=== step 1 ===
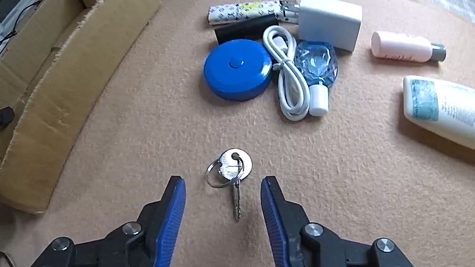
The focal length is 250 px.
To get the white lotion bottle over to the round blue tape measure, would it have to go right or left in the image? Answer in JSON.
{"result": "left"}

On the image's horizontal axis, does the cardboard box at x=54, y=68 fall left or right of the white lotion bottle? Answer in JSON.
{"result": "left"}

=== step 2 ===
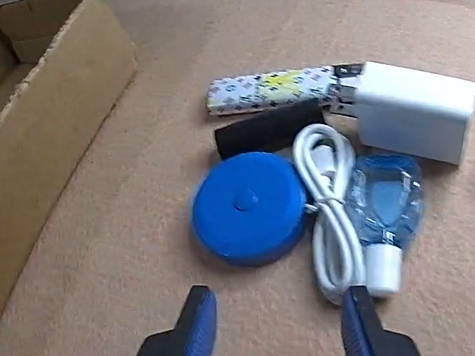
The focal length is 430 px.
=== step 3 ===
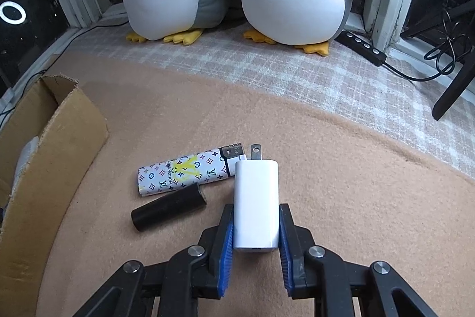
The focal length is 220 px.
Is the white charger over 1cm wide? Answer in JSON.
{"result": true}

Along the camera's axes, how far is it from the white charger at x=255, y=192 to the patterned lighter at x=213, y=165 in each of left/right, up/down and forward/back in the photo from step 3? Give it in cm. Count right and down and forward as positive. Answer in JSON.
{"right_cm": -2.9, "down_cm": -1.2, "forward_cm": 3.5}

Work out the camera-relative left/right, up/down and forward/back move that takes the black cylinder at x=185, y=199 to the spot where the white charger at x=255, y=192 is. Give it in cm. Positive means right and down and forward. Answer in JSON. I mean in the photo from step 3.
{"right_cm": 4.4, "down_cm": -0.9, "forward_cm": -2.1}

